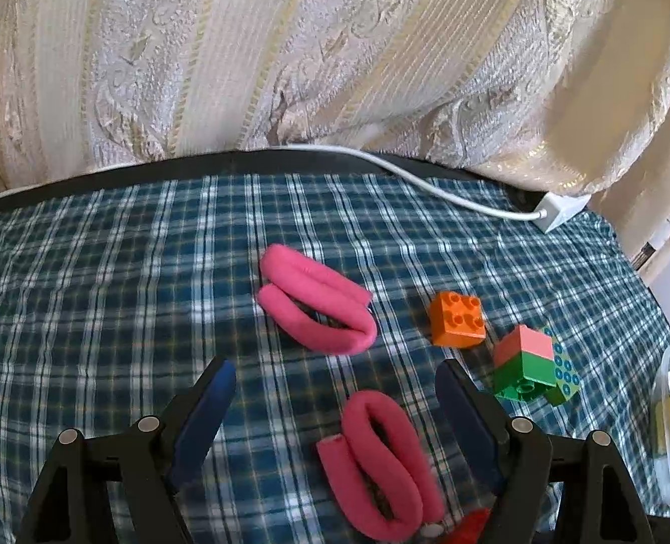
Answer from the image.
From this vantage point, how far off is the blue plaid cloth at pixel (82,290)? Use a full sentence. Answer: The z-distance from the camera to the blue plaid cloth at pixel (82,290) is 15.8 centimetres.
Say how far the orange brick at pixel (457,318) is from the pink-and-green brick at pixel (523,365). Use a full sentence. Answer: The orange brick at pixel (457,318) and the pink-and-green brick at pixel (523,365) are 5.1 centimetres apart.
I'd like to know the distance between the folded pink foam roller at pixel (382,463) and the light green dotted brick at pixel (564,373). Use a full sentence. Answer: The light green dotted brick at pixel (564,373) lies at a distance from the folded pink foam roller at pixel (382,463) of about 15.7 centimetres.
which one closer to camera, the folded pink foam roller at pixel (382,463) or the orange brick at pixel (457,318)? Use a full sentence. Answer: The folded pink foam roller at pixel (382,463) and the orange brick at pixel (457,318) differ in depth, and the closer of them is the folded pink foam roller.
Please determine how far apart point (205,29) and the blue plaid cloth at pixel (82,290) are. Use a full sentence. Answer: Going straight from point (205,29) to the blue plaid cloth at pixel (82,290) covers 21.8 centimetres.
